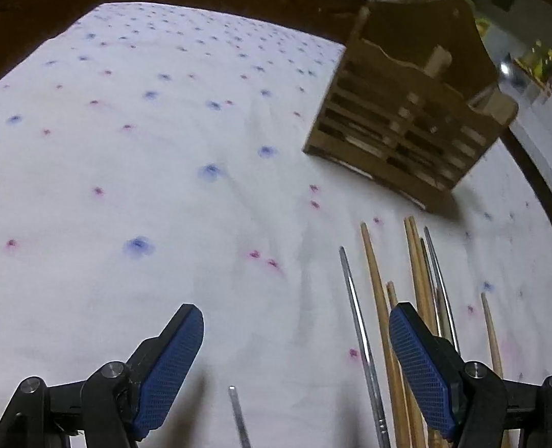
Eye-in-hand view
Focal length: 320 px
distance from point (366, 179) to point (522, 134) (centimetres) ... 47.1
point (522, 134) farther than point (366, 179) by (centimetres) ... 19.1
nearer of point (266, 37) and point (272, 384) ... point (272, 384)
